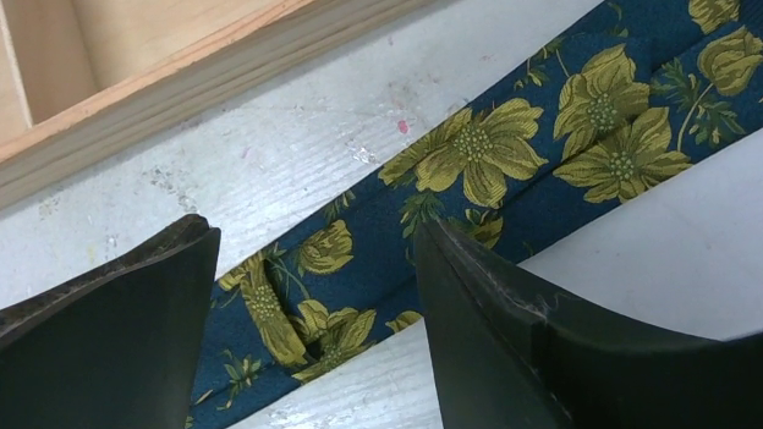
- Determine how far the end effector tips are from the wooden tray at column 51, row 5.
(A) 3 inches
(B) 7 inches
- (B) 7 inches
